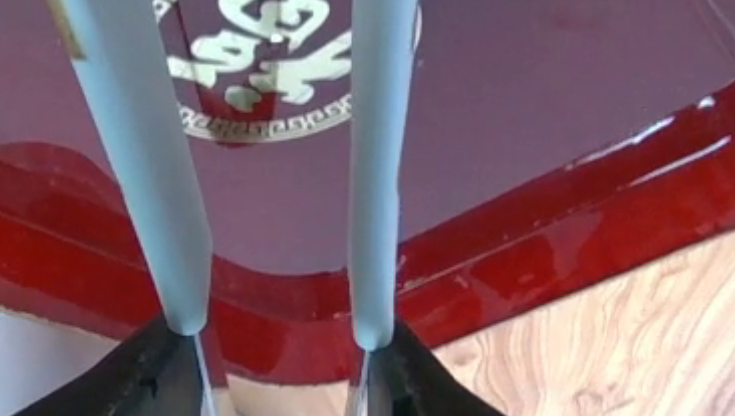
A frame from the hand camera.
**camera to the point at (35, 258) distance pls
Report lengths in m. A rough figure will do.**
0.19 m

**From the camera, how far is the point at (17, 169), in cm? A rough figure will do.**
17 cm

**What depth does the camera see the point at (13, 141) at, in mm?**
162 mm

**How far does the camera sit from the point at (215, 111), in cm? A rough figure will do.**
17 cm

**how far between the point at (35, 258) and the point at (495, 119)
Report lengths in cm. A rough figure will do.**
11 cm

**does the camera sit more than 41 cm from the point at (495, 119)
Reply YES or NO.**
NO

